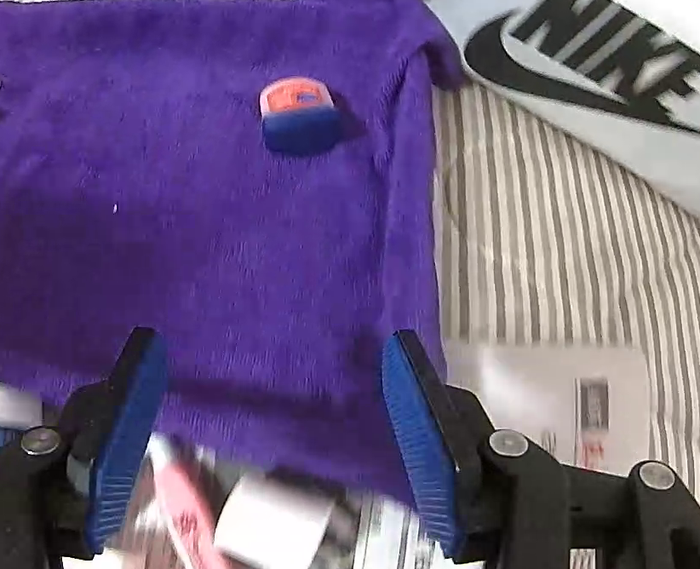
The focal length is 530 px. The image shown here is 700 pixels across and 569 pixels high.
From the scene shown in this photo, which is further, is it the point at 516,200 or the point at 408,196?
the point at 516,200

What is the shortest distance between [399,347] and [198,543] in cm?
10.5

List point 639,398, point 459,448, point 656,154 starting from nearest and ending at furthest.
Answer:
1. point 459,448
2. point 639,398
3. point 656,154

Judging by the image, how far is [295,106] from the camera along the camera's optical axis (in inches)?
8.60

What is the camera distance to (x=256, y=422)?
0.497 feet

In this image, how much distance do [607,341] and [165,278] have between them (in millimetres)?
188

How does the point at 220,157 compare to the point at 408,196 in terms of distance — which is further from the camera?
the point at 220,157

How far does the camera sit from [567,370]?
194mm

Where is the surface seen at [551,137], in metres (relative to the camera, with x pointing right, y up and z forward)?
(0.108, 0.073, 0.254)

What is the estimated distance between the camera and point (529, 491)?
0.072 meters

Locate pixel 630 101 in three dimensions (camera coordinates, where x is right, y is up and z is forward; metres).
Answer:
(0.128, 0.075, 0.200)

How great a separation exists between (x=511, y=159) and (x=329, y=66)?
101 millimetres

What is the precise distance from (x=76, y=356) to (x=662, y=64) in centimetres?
26.6

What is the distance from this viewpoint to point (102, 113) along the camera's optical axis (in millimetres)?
239

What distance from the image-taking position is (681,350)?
0.207 meters

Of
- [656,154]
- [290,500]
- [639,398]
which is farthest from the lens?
[656,154]

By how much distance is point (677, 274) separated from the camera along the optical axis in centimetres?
22.4

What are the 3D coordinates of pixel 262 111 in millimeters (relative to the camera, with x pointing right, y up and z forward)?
(-38, 77, 221)

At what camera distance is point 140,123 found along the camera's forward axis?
0.775ft

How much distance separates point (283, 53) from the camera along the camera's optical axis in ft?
0.805

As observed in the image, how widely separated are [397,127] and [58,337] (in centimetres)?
16.7

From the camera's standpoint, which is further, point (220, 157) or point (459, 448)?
point (220, 157)

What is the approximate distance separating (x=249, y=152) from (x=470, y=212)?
10.4cm
